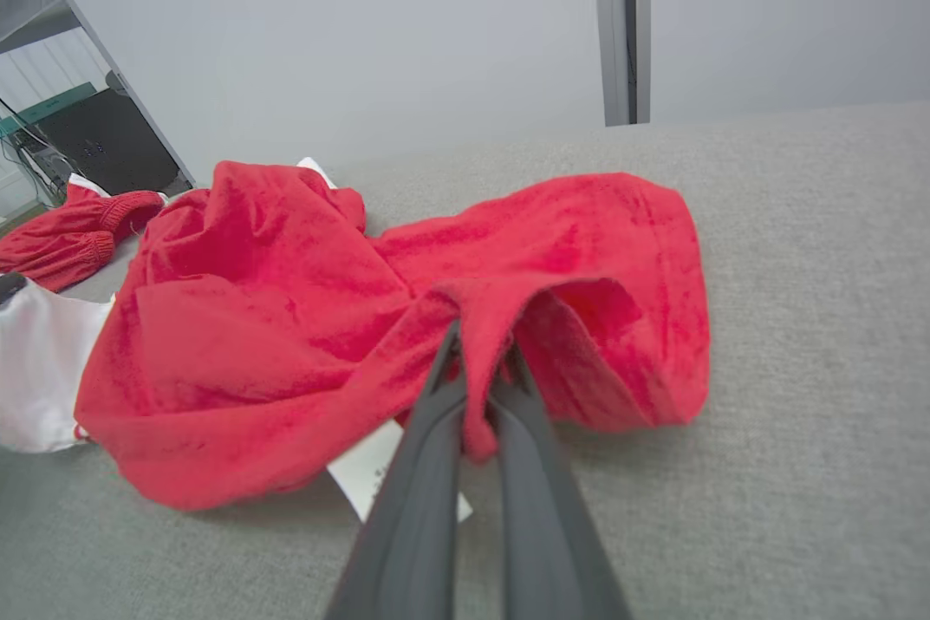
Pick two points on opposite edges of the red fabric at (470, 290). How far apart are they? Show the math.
Real span: about 30.5 cm
Opposite edges: (90, 356), (699, 251)
Span in the image = sqrt((699 - 90)^2 + (356 - 251)^2) = 618 px
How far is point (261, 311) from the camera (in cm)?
22.3
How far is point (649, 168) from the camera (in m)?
0.273
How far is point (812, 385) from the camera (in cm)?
14.0
